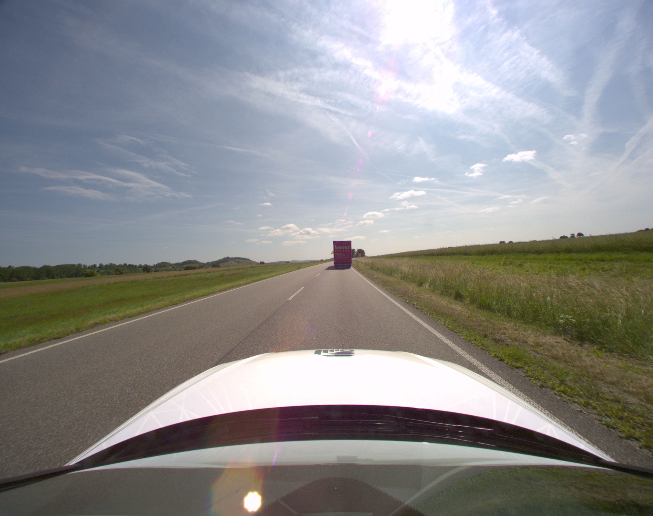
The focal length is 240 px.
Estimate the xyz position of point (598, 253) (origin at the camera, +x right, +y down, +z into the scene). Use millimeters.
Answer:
(13528, -149, 12373)

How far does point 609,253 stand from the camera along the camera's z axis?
12002 mm

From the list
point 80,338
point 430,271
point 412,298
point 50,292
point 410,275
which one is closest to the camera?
point 80,338

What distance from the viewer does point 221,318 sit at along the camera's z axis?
657cm

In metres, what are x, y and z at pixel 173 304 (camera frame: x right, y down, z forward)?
(-6.02, 1.82, 9.31)

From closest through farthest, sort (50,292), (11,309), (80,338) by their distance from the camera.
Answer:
(80,338), (11,309), (50,292)

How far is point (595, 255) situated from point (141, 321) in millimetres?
19217

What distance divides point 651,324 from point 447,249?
30731 millimetres

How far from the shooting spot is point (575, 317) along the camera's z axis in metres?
4.57

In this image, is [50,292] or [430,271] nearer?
[430,271]

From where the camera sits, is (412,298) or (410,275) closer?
(412,298)

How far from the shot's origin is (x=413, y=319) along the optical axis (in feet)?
19.4

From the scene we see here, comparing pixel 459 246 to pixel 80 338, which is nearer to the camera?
pixel 80 338

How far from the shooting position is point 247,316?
6625mm

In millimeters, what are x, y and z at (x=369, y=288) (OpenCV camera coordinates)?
(1953, 1583, 12335)

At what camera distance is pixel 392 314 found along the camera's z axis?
6.53m

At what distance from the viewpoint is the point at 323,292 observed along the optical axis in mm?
11185

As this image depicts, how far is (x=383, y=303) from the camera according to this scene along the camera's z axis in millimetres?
8165

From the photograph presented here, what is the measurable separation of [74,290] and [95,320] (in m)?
49.4

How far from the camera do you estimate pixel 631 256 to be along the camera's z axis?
10727 mm

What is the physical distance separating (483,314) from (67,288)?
59273mm

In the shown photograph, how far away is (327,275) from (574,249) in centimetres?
1720

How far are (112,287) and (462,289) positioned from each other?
173ft
